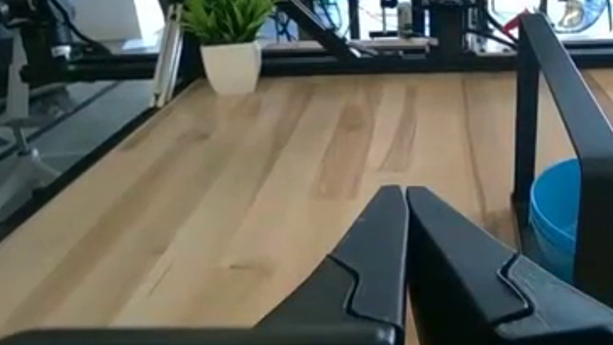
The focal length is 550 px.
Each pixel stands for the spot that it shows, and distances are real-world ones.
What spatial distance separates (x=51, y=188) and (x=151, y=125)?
5.85 inches

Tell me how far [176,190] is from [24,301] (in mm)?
153

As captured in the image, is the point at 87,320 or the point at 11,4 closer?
the point at 87,320

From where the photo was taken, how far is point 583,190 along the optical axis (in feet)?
0.55

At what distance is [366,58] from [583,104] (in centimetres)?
56.1

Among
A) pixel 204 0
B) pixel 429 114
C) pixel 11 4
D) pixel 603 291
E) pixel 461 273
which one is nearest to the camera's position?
pixel 461 273

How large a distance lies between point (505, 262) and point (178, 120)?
622 millimetres

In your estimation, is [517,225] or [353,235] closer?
[353,235]

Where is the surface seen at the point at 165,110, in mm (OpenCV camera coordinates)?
(-173, -78, 700)

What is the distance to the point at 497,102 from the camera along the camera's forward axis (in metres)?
0.61

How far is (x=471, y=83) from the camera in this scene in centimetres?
68.0

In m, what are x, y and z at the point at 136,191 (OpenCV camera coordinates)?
(-0.150, 0.016, 0.514)

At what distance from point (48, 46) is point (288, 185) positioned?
550mm

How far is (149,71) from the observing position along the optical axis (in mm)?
843

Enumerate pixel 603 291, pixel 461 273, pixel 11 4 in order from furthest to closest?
pixel 11 4
pixel 603 291
pixel 461 273

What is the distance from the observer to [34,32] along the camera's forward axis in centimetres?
84.3

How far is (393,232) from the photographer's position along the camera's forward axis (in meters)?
0.08

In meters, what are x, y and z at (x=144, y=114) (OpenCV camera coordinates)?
(-0.195, -0.073, 0.694)

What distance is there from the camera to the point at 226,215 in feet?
1.51

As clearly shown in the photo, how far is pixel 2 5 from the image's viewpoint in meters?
0.84

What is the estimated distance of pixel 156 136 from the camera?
2.062ft

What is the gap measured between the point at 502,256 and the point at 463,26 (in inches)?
27.05

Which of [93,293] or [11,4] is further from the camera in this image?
[11,4]
